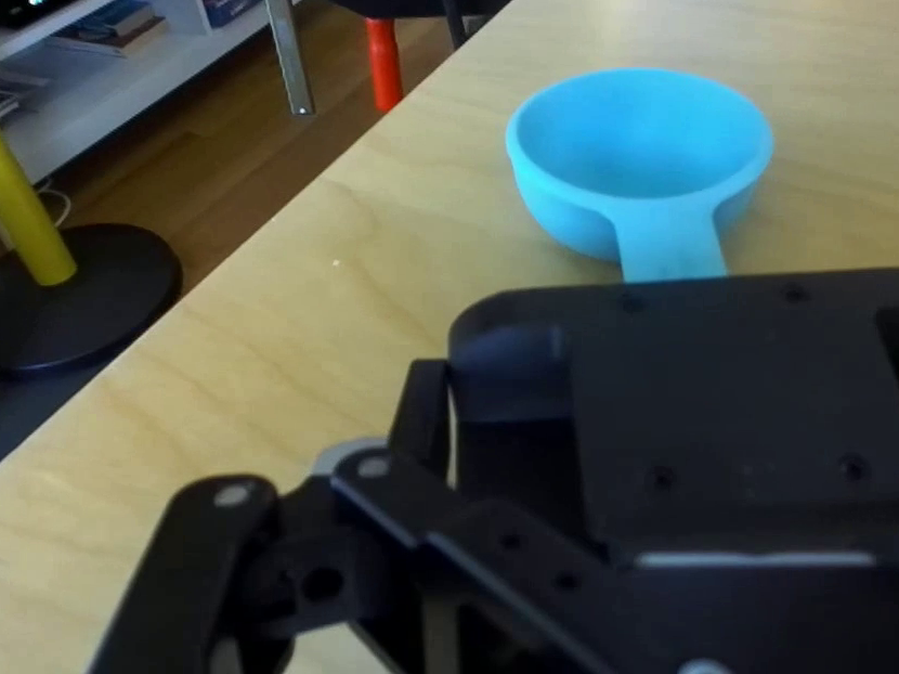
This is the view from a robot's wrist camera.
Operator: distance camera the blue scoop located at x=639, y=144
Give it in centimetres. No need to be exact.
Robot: roughly 24 cm
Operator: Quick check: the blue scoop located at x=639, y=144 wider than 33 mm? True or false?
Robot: true
